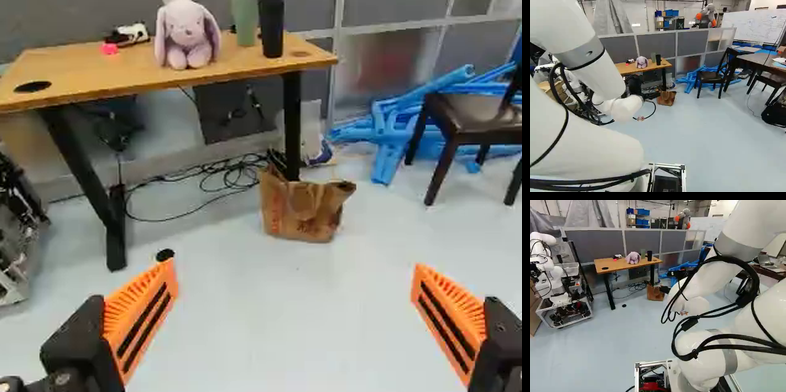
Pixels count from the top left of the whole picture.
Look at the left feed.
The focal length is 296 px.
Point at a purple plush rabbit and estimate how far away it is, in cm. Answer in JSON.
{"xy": [187, 33], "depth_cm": 87.2}
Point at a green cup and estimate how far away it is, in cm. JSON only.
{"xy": [245, 19], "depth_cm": 108.2}
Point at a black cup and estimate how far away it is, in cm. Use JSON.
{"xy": [271, 29], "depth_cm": 97.4}
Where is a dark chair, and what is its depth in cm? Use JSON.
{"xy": [483, 113], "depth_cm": 137.2}
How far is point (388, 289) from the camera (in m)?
1.149
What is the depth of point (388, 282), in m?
1.175
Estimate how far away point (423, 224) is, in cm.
142.5
